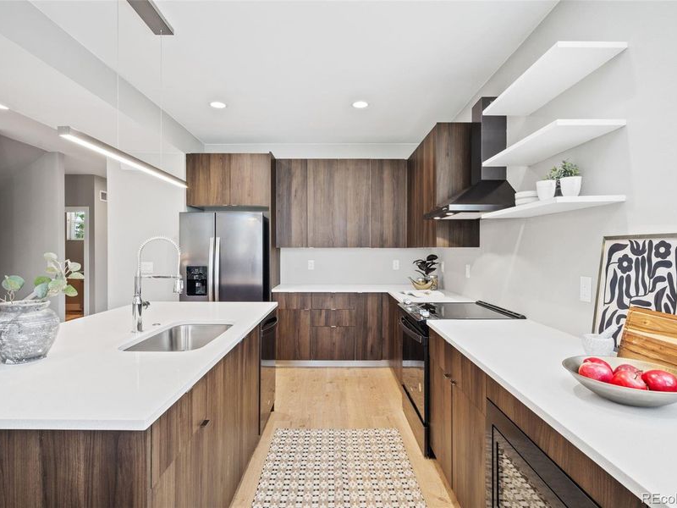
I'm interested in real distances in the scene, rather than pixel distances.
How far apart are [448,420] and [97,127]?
3.53 metres

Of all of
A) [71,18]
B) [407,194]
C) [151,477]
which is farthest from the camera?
[407,194]

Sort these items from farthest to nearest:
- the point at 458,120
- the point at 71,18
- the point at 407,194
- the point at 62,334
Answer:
1. the point at 407,194
2. the point at 458,120
3. the point at 71,18
4. the point at 62,334

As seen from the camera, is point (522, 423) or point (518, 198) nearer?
point (522, 423)

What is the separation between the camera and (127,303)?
13.5 ft

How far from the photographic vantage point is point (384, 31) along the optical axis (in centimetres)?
223

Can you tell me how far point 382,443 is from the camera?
2558 millimetres

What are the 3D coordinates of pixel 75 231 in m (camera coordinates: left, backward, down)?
(5.33, -7.54, -0.45)

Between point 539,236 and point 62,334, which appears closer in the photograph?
point 62,334

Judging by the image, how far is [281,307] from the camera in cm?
412

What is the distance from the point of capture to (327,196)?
4359 mm

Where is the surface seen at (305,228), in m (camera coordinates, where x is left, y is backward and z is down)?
(0.39, -4.37, -0.30)

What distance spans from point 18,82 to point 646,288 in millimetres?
3487

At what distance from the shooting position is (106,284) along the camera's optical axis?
733cm

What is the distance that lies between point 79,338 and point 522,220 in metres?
2.55

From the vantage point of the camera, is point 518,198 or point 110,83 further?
point 110,83

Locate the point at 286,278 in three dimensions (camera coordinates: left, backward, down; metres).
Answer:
(0.66, -4.73, 0.31)

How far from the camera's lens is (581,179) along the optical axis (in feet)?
5.72

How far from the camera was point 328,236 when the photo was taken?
4.37m

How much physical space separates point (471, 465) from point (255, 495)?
1.16 metres

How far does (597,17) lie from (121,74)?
304cm

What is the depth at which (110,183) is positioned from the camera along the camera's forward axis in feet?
13.5

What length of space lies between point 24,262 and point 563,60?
7.06m
